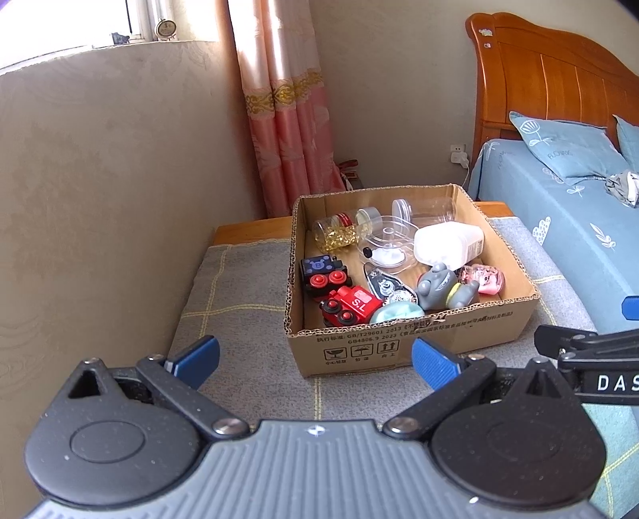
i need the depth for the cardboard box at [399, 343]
The camera is 25.6 cm from the cardboard box at [399, 343].
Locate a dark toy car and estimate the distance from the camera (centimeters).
[322, 272], 33.6 cm
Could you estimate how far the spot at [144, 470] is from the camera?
The spot at [144, 470] sits about 4.0 cm away.
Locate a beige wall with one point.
[100, 200]
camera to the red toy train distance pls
Roughly 30.0 cm.
